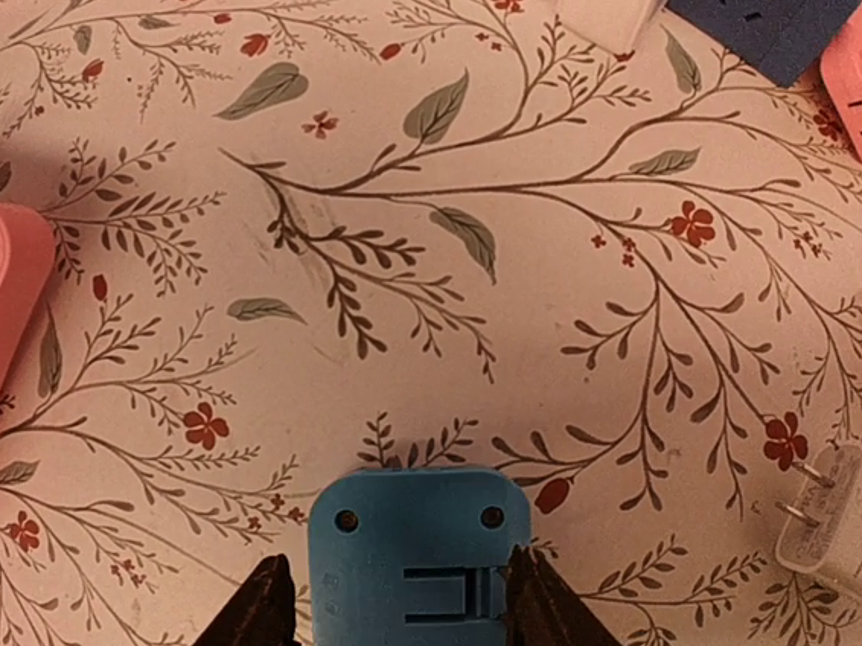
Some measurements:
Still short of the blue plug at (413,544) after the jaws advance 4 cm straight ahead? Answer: No
